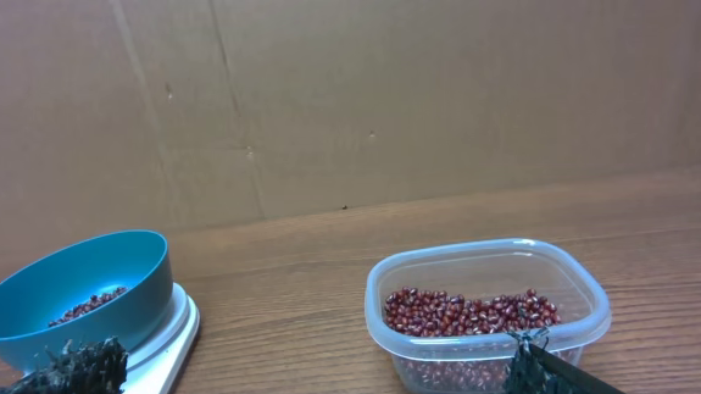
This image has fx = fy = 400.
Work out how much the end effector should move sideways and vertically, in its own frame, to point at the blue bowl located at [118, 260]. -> left 22.6 centimetres, then down 15.4 centimetres
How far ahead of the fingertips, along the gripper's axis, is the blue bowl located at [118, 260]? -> 30.6 centimetres
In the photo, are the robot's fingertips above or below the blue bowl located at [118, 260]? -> below
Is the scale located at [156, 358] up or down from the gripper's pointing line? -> down
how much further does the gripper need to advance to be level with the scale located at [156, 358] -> 20.0 centimetres
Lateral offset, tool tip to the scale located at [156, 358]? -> left 15.0 centimetres
